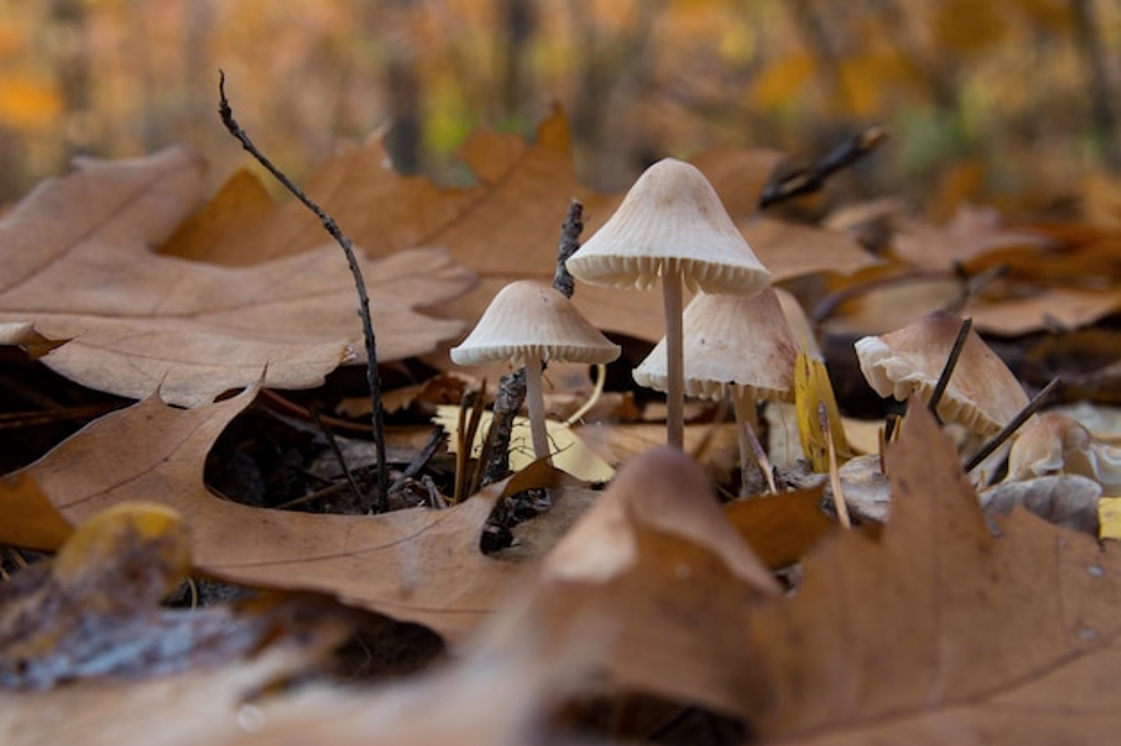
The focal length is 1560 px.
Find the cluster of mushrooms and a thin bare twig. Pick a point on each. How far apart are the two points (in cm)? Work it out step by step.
Cluster of mushrooms: pixel (641, 260), depth ≈ 29.3 cm
Thin bare twig: pixel (355, 272), depth ≈ 29.3 cm
Gap in the image plane ≈ 5.4 cm
Depth gap = 29.3 - 29.3 = 0.0 cm
Total distance = √(gap in the image plane² + depth gap²) = √(5.4² + 0.0²) = 5.4 cm
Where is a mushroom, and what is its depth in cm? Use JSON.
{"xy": [670, 254], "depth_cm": 27.5}
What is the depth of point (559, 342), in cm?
29.6
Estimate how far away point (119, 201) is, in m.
0.398
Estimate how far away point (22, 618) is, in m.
0.224
